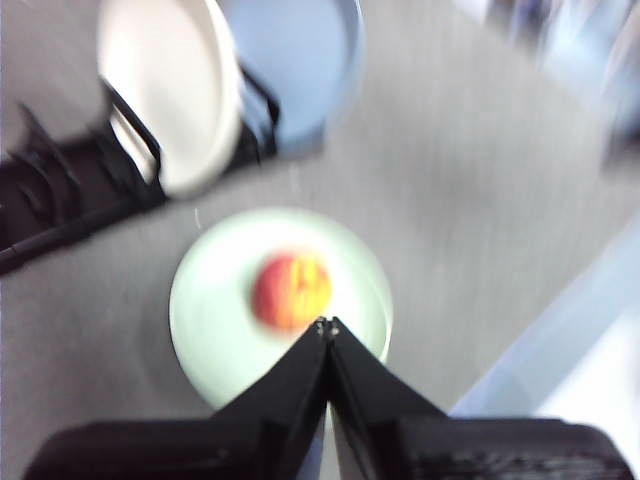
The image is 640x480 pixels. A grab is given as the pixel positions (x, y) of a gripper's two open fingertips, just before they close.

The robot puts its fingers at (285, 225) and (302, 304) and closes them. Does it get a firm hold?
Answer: No

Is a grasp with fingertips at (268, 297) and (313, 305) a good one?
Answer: No

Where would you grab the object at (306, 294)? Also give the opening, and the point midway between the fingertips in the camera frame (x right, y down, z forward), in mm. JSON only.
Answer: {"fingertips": [[242, 281], [339, 310]], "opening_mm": 90, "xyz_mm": [-32, 50, 405]}

